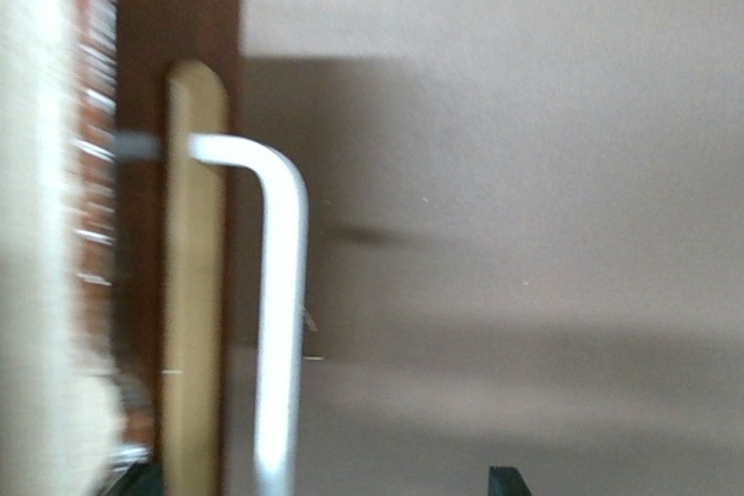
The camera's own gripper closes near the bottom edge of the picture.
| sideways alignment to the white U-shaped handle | 2.7 cm to the left |
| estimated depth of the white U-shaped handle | 15.9 cm |
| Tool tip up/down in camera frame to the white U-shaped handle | Up |
